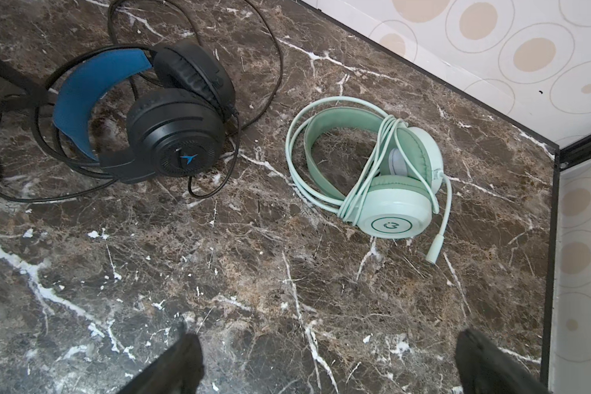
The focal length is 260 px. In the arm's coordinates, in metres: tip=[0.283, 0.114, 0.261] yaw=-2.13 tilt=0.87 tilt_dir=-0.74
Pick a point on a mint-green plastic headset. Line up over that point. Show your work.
Mint-green plastic headset: pixel (390, 203)
Spot straight below the gripper: (287, 318)
Gap right in the picture: about 0.105 m
Gap up in the picture: about 0.114 m
Picture right, in the arm's axes = (cos(yaw), sin(yaw)) = (cos(-2.13), sin(-2.13)) = (-0.531, -0.848)
Picture up, in the arm's axes = (-sin(yaw), cos(yaw)) = (0.848, -0.531)
Move = gap right * picture right + gap up * picture up = 0.105 * (-0.531, -0.848) + 0.114 * (0.848, -0.531) = (0.041, -0.150) m
Goal = tip + move = (0.283, 0.114) + (0.041, -0.150) = (0.324, -0.036) m
Length of the move = sqrt(0.041^2 + (-0.150)^2) = 0.156 m
Lined up before moving (within 0.02 m)? 0.156 >= 0.02, so no
